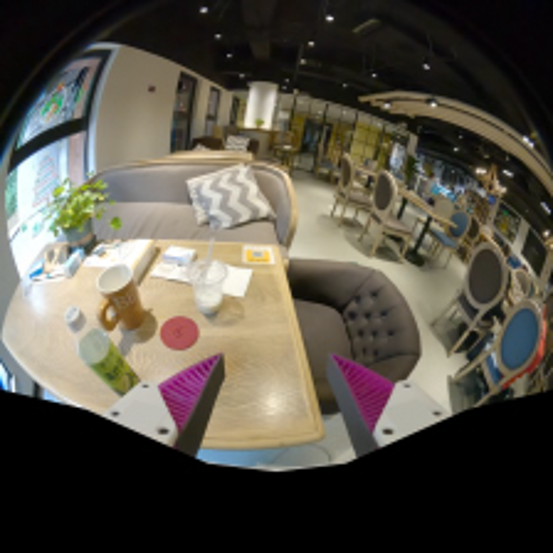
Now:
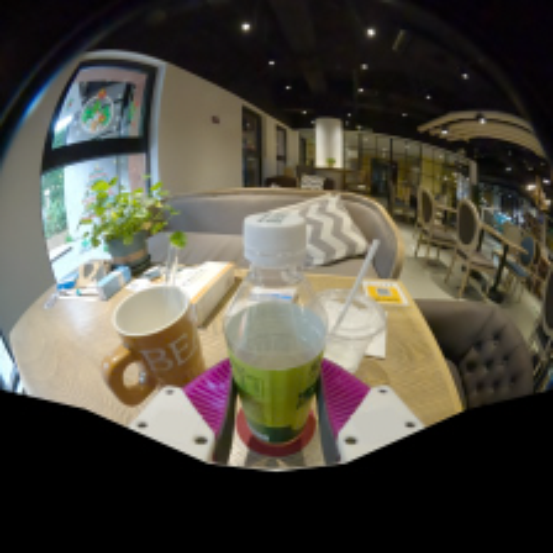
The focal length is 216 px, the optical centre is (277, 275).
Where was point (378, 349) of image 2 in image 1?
[239, 292]
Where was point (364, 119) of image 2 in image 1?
[302, 85]
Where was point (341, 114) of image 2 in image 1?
[279, 80]
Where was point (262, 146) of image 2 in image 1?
[194, 108]
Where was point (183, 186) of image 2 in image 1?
[115, 156]
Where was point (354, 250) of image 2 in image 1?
[257, 214]
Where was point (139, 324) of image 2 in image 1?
[107, 287]
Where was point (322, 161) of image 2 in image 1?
[250, 122]
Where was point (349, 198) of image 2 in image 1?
[259, 168]
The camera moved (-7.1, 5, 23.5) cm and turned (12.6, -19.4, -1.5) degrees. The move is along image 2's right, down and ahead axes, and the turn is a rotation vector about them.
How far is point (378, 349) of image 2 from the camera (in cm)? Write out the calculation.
Same point in image 1: (239, 292)
Lens distortion: too large to triangulate
Depth by eye ≈ 30.2 cm
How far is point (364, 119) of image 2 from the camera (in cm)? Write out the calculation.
Same point in image 1: (302, 85)
Lens distortion: too large to triangulate
Depth by eye ≈ 390.3 cm
